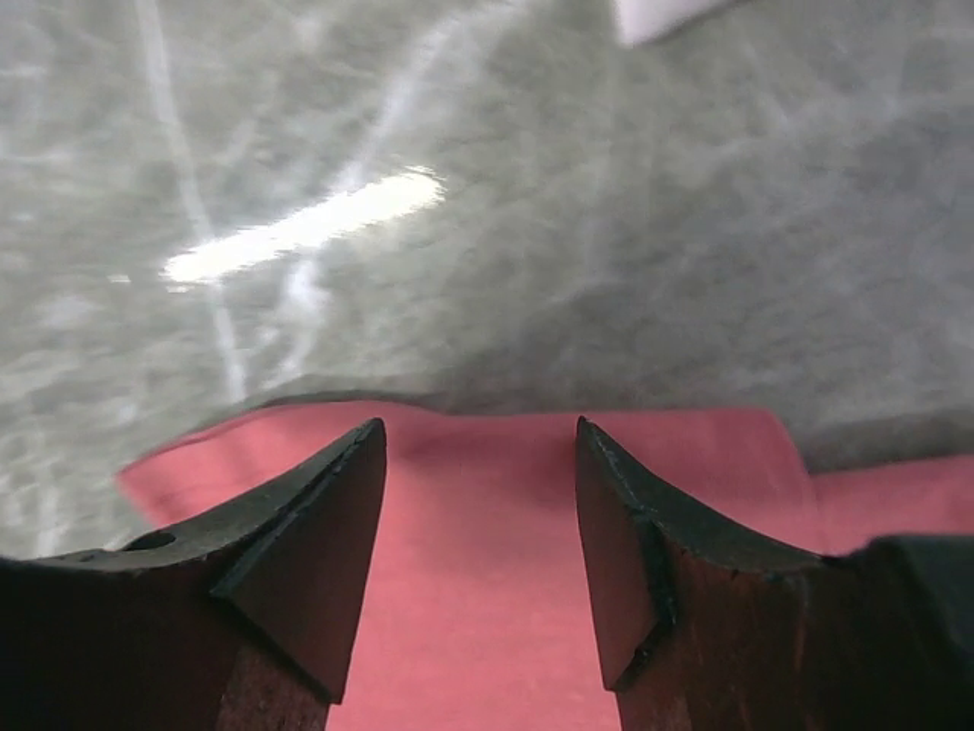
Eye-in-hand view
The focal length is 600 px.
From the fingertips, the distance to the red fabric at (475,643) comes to 0.08 m.
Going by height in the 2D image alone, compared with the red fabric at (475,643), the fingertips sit higher.
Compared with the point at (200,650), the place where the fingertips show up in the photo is higher.
